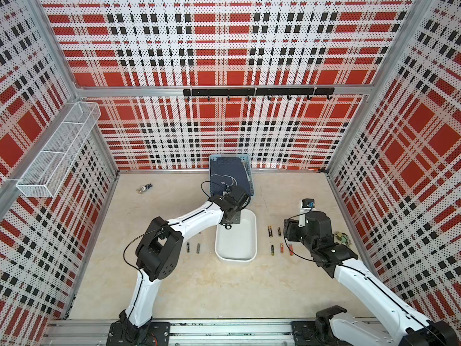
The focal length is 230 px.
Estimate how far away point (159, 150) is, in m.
1.197
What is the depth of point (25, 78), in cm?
69.2
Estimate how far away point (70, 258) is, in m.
0.896
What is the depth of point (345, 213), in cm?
112.3
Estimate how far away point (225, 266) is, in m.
0.901
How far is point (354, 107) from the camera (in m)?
0.999
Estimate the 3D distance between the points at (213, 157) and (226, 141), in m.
0.111
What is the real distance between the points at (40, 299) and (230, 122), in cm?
98.7
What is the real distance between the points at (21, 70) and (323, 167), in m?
1.343
